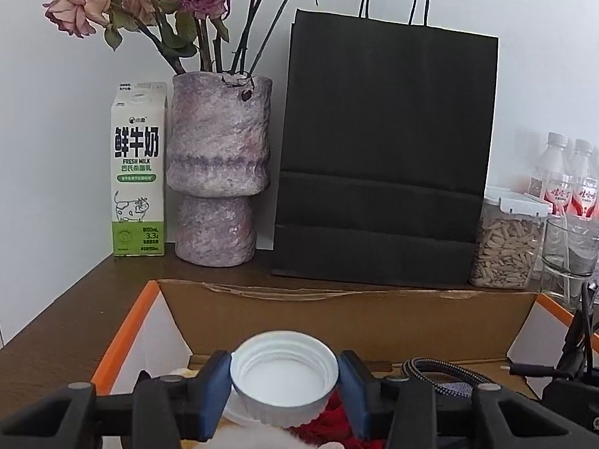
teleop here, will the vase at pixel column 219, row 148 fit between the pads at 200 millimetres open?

yes

